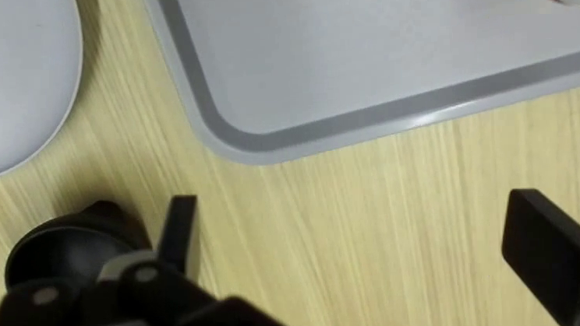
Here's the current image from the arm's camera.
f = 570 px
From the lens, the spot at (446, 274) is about 517 millimeters away.
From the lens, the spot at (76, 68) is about 411 millimeters away.
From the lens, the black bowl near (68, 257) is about 482 millimeters away.
